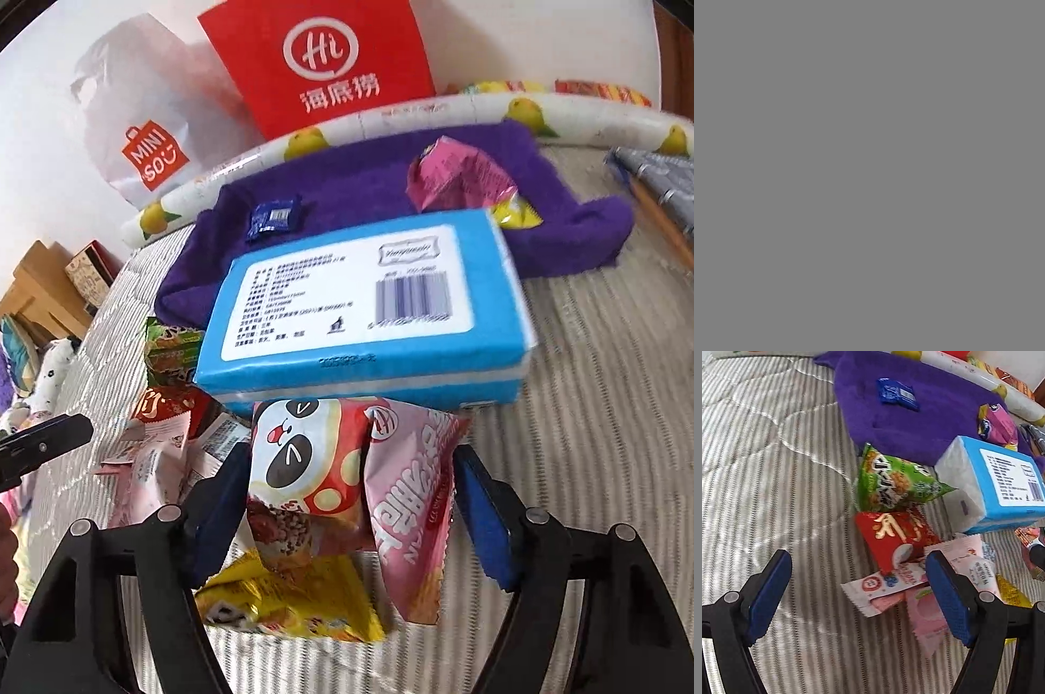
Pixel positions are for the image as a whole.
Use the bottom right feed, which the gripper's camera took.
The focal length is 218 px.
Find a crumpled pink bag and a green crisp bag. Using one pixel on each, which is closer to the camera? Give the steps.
Crumpled pink bag: pixel (996, 424), depth ≈ 26.6 cm
Green crisp bag: pixel (890, 481), depth ≈ 16.5 cm
Comparison: 16.5 < 26.6
Closer to the camera: green crisp bag
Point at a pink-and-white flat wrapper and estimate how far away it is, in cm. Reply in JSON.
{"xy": [880, 586], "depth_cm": 13.6}
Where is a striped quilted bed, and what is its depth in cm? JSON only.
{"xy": [728, 470], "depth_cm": 17.6}
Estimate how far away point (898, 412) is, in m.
0.268
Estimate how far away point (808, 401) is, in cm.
24.5
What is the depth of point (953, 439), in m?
0.279
